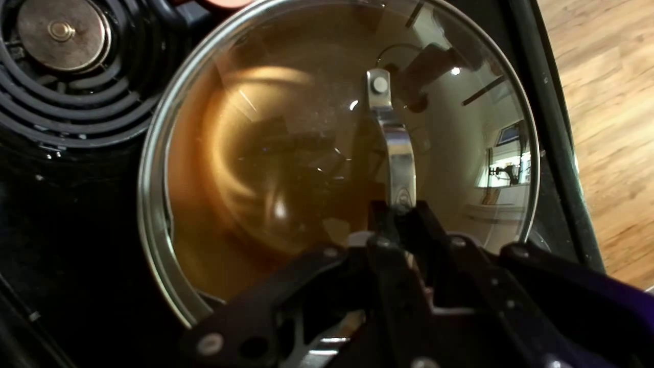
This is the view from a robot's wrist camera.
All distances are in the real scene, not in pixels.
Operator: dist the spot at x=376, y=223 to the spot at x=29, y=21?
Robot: about 32.4 cm
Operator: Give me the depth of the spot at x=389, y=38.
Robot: about 21.3 cm
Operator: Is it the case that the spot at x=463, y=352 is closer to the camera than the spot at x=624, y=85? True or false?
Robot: true
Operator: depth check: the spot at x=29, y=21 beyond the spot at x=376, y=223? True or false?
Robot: true
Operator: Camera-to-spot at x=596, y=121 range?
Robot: about 150.4 cm
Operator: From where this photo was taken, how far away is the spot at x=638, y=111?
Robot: about 152.5 cm
